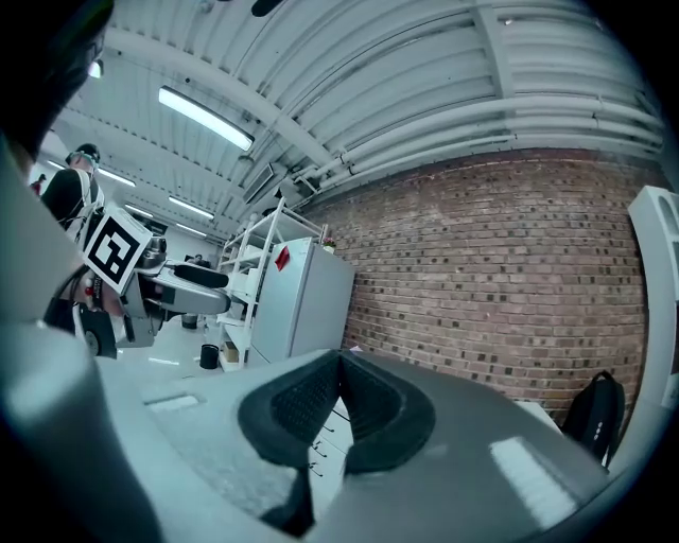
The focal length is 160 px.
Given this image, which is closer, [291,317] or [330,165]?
[291,317]

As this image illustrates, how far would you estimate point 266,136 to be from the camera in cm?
158.4

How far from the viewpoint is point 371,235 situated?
4.778ft

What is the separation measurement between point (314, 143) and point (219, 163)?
1.809m

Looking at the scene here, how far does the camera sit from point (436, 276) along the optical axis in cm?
100.1

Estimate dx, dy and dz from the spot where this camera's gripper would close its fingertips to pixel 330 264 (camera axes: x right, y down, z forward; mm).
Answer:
(-46, -87, 1037)

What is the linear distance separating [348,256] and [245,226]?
2124 millimetres

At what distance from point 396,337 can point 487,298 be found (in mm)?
649

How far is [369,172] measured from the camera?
1459 millimetres

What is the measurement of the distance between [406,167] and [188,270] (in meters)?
1.811

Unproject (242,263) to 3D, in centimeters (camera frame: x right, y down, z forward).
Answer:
(-125.8, -7.6, 194.8)

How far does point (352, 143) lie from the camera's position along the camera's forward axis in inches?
62.33

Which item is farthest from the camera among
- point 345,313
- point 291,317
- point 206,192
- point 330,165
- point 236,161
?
point 206,192

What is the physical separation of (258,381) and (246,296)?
1.577m

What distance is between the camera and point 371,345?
1.154 m

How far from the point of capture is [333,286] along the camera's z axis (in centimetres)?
117.1

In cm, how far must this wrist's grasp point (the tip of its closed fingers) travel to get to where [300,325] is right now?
91.6

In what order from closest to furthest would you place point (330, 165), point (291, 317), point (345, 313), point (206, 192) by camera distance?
point (291, 317) < point (345, 313) < point (330, 165) < point (206, 192)

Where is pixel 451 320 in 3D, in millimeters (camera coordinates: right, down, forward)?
(709, 322, 864)

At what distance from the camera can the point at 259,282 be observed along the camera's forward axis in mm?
1286

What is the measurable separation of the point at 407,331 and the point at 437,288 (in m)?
0.352

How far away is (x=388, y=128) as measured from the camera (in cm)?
131.2

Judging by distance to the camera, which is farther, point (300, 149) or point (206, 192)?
point (206, 192)

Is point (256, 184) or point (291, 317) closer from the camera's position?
point (291, 317)

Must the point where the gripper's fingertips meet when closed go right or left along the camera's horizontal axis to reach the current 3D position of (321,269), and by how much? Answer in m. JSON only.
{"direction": "left", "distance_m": 0.100}

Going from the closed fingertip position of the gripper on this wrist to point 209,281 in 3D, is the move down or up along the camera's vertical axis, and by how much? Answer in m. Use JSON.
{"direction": "up", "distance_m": 0.032}

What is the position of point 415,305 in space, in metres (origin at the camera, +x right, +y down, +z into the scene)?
(0.535, 0.254, 1.041)
